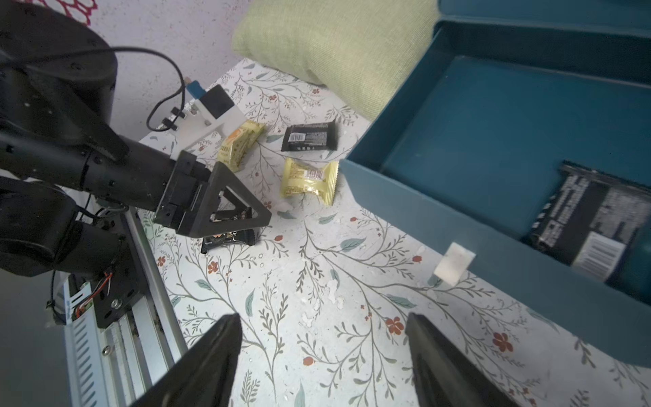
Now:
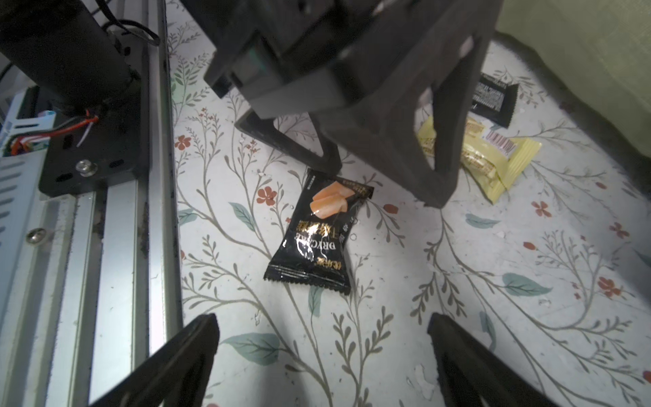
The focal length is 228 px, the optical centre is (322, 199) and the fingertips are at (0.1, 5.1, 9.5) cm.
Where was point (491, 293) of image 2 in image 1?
[335, 257]
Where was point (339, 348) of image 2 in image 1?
[264, 325]
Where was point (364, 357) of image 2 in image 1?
[277, 323]
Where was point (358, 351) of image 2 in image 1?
[274, 322]
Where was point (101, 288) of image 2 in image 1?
[146, 359]
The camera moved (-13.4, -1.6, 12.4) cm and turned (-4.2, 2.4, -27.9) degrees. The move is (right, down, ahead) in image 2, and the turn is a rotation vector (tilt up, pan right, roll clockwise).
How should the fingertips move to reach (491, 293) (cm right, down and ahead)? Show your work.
In image 1: (335, 257)
Lens distortion: small
Without the rotation = (335, 257) rotated by (4.2, -2.4, 27.9) degrees = (301, 237)
Disparity in x = 301 - 491 = -190 px
Pixels from centre = 301 - 322 = -21 px
Depth = (focal length * move right - pixels from centre * move ahead) / disparity = (228 * (-13.4) - (-21) * 12.4) / (-190) = (-3055.2 - (-260.4)) / (-190) = -2794.8 / (-190) = 14.7 cm
Right of the camera: about 10.9 cm
Down from the camera: about 5.7 cm
From the fingertips = (right, down, depth) - fingertips = (10.9, 5.7, 14.7) - (0.1, 5.1, 9.5) = (10.8, 0.6, 5.2) cm
Between the fingers? no
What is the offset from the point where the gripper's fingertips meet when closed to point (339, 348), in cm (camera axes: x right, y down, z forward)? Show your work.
In image 1: (264, 325)
Lens distortion: small
Without the rotation = (264, 325) rotated by (4.2, -2.4, 27.9) degrees = (208, 264)
Disparity in x = 208 - 339 = -131 px
Pixels from centre = 208 - 322 = -114 px
Depth = (focal length * move right - pixels from centre * move ahead) / disparity = (228 * (-13.4) - (-114) * 12.4) / (-131) = (-3055.2 - (-1413.6)) / (-131) = -1641.6 / (-131) = 12.5 cm
Right of the camera: about 0.9 cm
Down from the camera: about 7.6 cm
From the fingertips = (right, down, depth) - fingertips = (0.9, 7.6, 12.5) - (0.1, 5.1, 9.5) = (0.8, 2.5, 3.0) cm
Between the fingers? no
